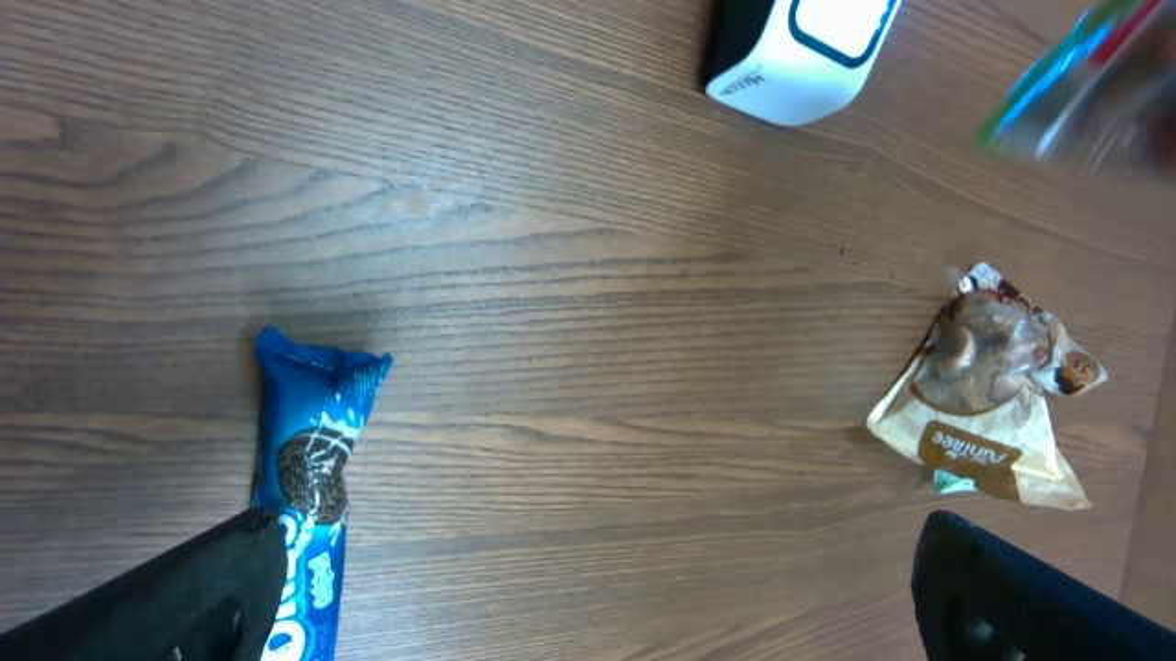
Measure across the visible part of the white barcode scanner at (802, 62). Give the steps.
Real size: about 10.1 cm
Edges: (706, 62), (873, 62)
Size in the image = 873 - 706 = 167 px
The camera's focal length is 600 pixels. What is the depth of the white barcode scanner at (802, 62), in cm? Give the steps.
Depth = focal length * real size / size in the image = 600 * 10.1 / 167 = 36.3 cm
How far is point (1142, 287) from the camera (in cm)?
73.3
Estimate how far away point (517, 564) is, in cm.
36.6
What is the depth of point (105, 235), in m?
0.253
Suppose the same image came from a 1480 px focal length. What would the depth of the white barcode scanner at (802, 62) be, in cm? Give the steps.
Depth = focal length * real size / size in the image = 1480 * 10.1 / 167 = 89.5 cm
